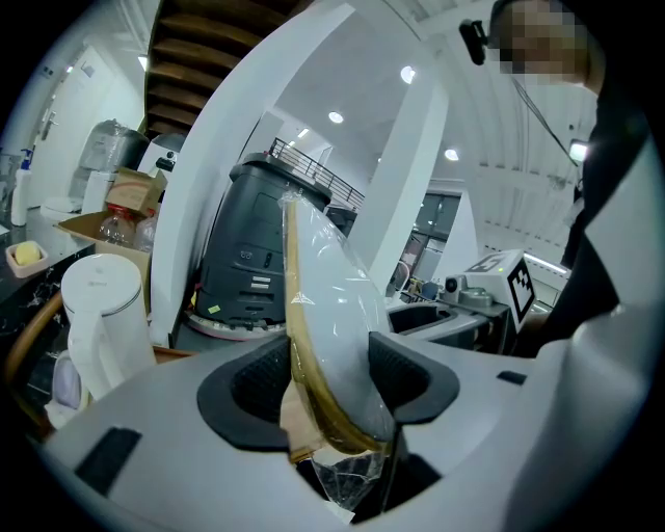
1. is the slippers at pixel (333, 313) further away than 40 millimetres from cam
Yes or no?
Yes.
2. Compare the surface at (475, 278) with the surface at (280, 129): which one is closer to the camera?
The surface at (475, 278).
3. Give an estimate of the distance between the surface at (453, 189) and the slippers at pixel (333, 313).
7102 millimetres.
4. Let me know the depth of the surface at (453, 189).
4734 millimetres.
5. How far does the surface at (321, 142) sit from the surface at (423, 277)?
6361 millimetres.
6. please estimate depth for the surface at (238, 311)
771 millimetres.
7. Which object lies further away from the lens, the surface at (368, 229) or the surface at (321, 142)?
The surface at (321, 142).
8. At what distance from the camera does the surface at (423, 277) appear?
5275 millimetres.
